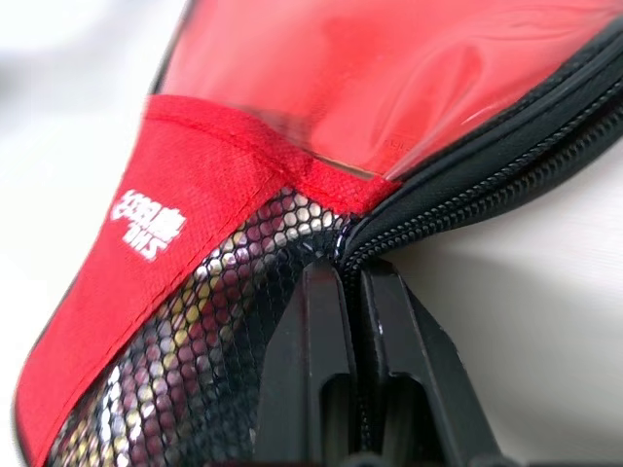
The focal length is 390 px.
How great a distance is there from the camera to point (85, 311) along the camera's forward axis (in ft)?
0.397

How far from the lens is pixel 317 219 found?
9.6cm

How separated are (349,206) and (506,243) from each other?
0.134ft

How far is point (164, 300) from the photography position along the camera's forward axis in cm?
10.7

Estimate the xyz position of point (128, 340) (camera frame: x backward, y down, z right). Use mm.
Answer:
(-109, 31, -51)

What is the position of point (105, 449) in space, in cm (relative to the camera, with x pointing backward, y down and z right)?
(-10.2, 5.8, -5.4)

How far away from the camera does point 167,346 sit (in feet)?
0.338

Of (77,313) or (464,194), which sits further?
(77,313)

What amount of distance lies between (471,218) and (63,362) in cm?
12.6

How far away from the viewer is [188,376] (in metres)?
0.100

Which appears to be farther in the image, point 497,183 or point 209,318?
point 209,318

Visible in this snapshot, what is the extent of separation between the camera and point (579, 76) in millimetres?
69

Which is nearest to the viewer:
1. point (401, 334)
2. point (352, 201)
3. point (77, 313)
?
point (401, 334)

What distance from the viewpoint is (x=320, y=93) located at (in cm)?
11.5

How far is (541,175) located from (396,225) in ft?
0.097

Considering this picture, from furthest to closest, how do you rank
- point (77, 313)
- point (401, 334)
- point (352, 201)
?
point (77, 313), point (352, 201), point (401, 334)

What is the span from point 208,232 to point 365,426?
0.063 metres

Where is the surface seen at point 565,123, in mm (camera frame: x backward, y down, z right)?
(-71, -21, 48)

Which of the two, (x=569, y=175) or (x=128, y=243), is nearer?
(x=569, y=175)

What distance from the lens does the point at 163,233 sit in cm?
11.1

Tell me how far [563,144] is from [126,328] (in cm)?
11.7

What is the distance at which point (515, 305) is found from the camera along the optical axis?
0.092m

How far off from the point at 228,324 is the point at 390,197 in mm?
53
